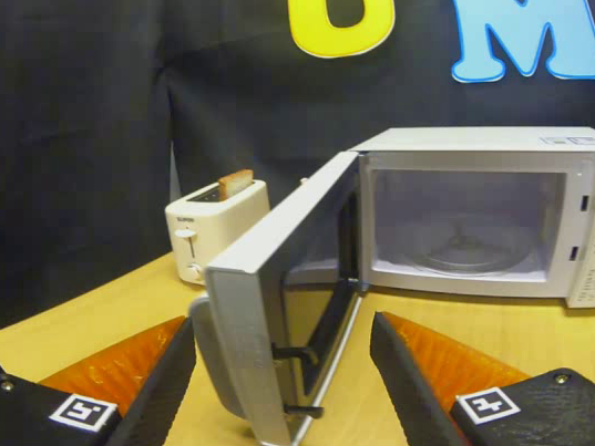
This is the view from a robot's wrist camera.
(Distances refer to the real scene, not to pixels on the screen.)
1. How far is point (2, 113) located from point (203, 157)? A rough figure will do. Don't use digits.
fifty-nine centimetres
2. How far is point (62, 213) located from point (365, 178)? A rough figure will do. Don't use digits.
seventy-four centimetres
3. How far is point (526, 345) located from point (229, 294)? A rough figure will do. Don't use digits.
thirty-eight centimetres
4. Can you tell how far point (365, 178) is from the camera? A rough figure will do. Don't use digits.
forty-four centimetres
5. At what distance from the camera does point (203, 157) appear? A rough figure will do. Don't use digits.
one hundred three centimetres
